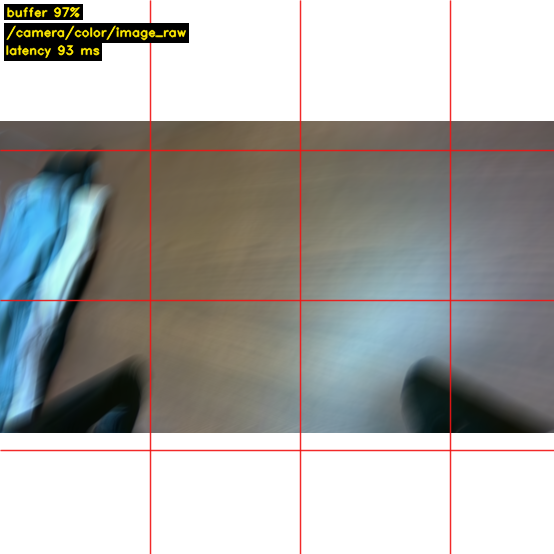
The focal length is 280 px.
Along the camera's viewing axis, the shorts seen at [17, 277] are 23.4 inches out.
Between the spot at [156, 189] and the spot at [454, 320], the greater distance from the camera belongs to the spot at [156, 189].
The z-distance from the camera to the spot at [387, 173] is 14.8 inches.
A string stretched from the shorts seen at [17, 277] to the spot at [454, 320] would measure 31.6 inches.
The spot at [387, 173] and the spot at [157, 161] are 18.0 inches apart.
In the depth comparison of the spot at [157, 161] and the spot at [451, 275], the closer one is the spot at [451, 275].
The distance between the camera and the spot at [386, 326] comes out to 13.1 inches.
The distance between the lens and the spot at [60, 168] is 26.3 inches.
